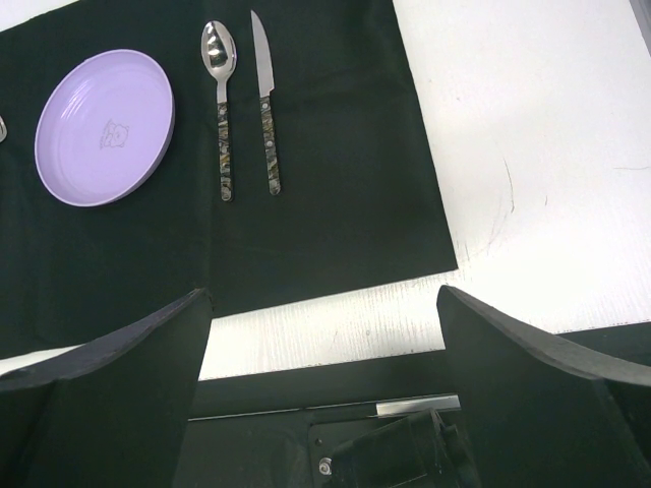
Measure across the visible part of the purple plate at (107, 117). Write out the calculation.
Actual span ≈ 19.7 cm
Edge pixels: (47, 187), (163, 71)
Apparent span = √((163 - 47)² + (187 - 71)²) = 164 px
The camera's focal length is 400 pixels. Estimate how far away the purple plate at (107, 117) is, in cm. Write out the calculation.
Depth = focal length · actual span / apparent span = 400 · 19.7 / 164 = 48.0 cm
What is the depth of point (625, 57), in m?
0.345
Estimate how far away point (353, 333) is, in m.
0.366
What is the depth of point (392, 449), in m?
0.216
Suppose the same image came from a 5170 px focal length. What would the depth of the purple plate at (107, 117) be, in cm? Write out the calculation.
Depth = focal length · actual span / apparent span = 5170 · 19.7 / 164 = 621.0 cm
